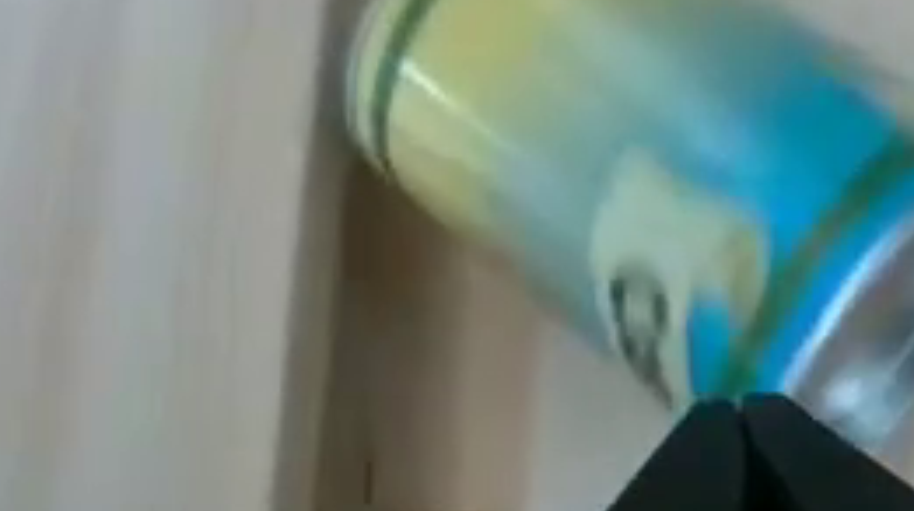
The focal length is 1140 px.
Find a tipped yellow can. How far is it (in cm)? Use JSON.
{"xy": [670, 218], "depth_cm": 16.9}
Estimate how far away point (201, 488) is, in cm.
20.7
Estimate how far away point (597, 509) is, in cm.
22.5
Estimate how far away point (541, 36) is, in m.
0.19
